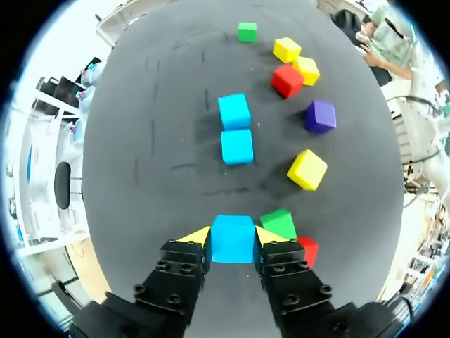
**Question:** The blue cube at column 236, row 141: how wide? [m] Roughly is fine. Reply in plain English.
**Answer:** 0.03 m

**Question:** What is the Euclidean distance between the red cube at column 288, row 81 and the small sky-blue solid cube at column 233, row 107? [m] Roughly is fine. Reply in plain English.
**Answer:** That's roughly 0.08 m.

